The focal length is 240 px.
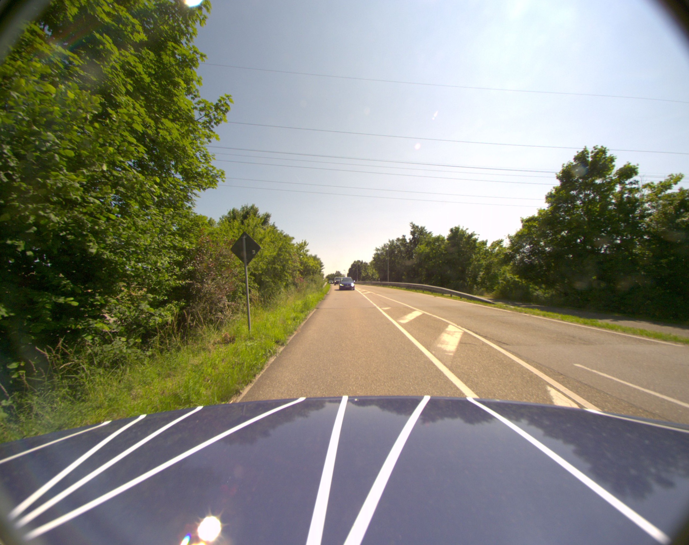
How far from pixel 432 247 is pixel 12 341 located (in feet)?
105

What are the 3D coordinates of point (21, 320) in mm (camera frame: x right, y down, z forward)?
(-4050, 562, 3021)

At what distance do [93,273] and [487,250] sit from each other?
93.3ft

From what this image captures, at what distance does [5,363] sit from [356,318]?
7.95 meters

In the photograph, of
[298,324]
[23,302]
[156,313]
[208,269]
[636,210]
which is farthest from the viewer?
[636,210]

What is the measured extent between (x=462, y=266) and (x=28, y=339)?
30.3 meters

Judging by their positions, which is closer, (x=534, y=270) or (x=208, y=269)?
(x=208, y=269)

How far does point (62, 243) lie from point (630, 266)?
64.9 ft

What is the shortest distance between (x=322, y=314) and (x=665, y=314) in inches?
599

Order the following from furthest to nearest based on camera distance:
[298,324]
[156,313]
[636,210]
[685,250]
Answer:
[636,210], [685,250], [298,324], [156,313]

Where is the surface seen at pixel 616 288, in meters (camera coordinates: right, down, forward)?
(14.09, 0.69, 12.58)

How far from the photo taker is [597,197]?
1568 centimetres

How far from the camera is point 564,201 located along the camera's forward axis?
14.4 metres

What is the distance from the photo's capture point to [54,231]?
248cm

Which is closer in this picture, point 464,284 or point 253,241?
point 253,241

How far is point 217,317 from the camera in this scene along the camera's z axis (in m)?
7.12

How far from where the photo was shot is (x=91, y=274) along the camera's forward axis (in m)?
3.47

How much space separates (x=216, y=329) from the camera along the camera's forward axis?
291 inches

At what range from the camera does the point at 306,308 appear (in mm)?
10323

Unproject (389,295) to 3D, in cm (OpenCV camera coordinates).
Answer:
(386, 176, 2121)

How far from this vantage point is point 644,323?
32.5 ft

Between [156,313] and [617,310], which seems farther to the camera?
[617,310]

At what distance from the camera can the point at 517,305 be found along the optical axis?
620 inches
